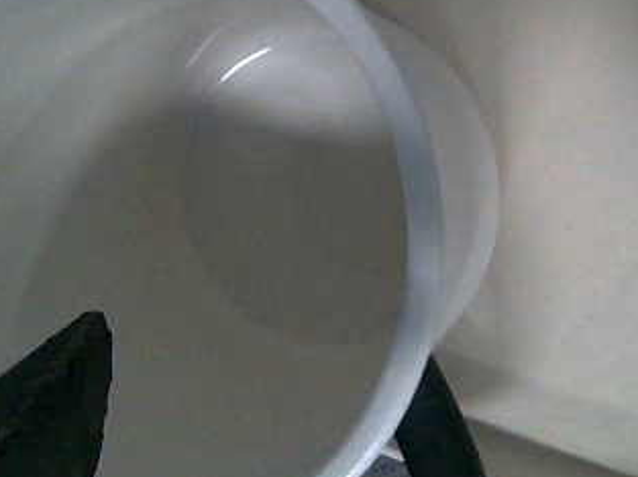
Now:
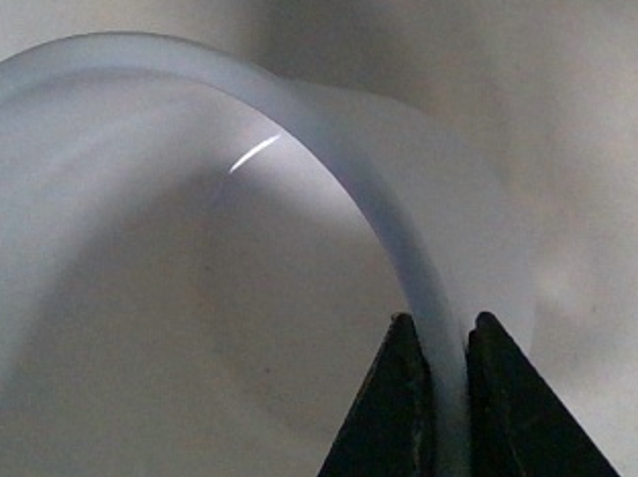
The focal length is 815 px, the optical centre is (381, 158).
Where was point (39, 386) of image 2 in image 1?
out of view
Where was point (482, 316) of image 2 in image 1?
on the gripper
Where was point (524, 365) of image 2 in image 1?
on the gripper
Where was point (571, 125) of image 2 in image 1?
out of view
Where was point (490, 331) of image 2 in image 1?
on the gripper
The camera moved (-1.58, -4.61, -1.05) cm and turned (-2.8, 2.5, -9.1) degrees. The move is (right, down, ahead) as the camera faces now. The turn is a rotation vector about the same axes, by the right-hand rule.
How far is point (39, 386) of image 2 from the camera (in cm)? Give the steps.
Match in image 1: out of view, so can't triangulate
Depth by eye ≈ 13.9 cm
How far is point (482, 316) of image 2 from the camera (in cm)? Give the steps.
Match in image 1: it moves with the camera, so can't triangulate
Depth by eye ≈ 9.7 cm
